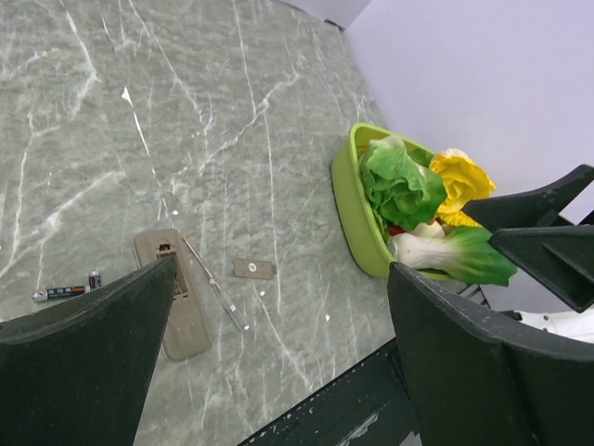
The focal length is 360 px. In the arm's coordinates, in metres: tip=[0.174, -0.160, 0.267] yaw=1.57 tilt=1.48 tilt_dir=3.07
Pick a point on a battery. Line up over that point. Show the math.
Battery: at (42, 296)
Spot straight below the gripper: (111, 366)
Gap right in the image ≈ -0.071 m
Gap up in the image ≈ 0.046 m
Image right, in the arm's axes = (cos(yaw), sin(yaw)) = (cos(1.57), sin(1.57)) = (0.001, 1.000)
Image up, in the arm's axes = (-sin(yaw), cos(yaw)) = (-1.000, 0.001)
Move = gap right × image right + gap up × image up = -0.071 × (0.001, 1.000) + 0.046 × (-1.000, 0.001) = (-0.046, -0.071) m
Target = tip + move = (0.174, -0.160) + (-0.046, -0.071) = (0.128, -0.231) m
Distance to move = √((-0.046)² + (-0.071)²) = 0.085 m
Lined up before the move (within 0.02 m)? 0.085 ≥ 0.02, so no
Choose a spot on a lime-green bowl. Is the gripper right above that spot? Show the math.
Lime-green bowl: at (368, 248)
Spot straight below the gripper: (111, 366)
Gap right in the image ≈ 0.295 m
Gap up in the image ≈ 0.199 m
Image right, in the arm's axes = (cos(yaw), sin(yaw)) = (cos(1.57), sin(1.57)) = (0.001, 1.000)
Image up, in the arm's axes = (-sin(yaw), cos(yaw)) = (-1.000, 0.001)
Move = gap right × image right + gap up × image up = 0.295 × (0.001, 1.000) + 0.199 × (-1.000, 0.001) = (-0.199, 0.295) m
Target = tip + move = (0.174, -0.160) + (-0.199, 0.295) = (-0.025, 0.135) m
Distance to move = √((-0.199)² + 0.295²) = 0.356 m
Lined up (within 0.02 m)? 0.356 ≥ 0.02, so no
